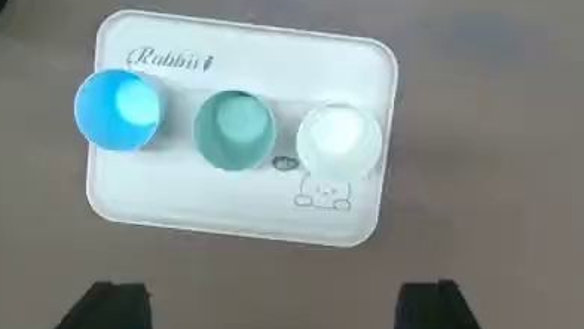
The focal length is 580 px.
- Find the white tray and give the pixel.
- (180, 203)
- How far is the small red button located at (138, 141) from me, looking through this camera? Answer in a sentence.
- I don't see any small red button in this image.
